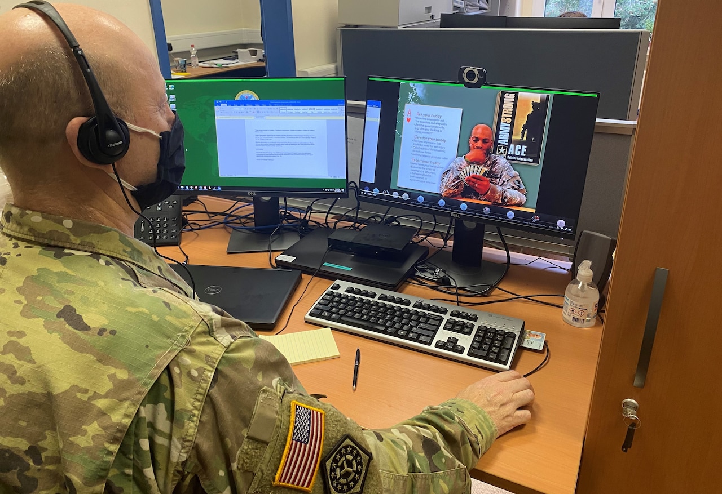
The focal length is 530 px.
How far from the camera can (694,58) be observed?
24.4 inches

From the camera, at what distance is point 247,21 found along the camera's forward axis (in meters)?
5.46

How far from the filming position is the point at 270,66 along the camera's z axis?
2.24 m

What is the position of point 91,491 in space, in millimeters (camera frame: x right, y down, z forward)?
(-288, 262, 567)

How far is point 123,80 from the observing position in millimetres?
721

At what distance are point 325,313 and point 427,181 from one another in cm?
44

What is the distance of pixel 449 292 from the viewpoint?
131cm

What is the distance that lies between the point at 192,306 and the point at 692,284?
2.20 feet

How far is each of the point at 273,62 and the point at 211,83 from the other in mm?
819

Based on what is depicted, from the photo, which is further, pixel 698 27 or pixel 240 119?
pixel 240 119

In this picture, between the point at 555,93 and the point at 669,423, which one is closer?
the point at 669,423

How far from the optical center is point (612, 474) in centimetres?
90

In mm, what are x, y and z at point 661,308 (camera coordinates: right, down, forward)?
(430, 89, 758)

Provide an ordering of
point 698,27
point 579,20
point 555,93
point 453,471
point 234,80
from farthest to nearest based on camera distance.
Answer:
point 579,20, point 234,80, point 555,93, point 453,471, point 698,27

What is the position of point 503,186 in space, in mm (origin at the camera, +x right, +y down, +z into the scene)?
(341, -144, 1266)

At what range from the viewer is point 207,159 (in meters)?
1.55

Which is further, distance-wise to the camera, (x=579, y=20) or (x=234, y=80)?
(x=579, y=20)

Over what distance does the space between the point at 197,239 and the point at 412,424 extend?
103 centimetres

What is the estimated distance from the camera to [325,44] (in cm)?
248

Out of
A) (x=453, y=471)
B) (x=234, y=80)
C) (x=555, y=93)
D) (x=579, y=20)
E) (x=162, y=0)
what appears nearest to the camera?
(x=453, y=471)

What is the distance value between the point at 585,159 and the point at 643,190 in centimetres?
50

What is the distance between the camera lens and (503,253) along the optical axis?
1.51 meters

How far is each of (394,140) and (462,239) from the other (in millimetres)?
315
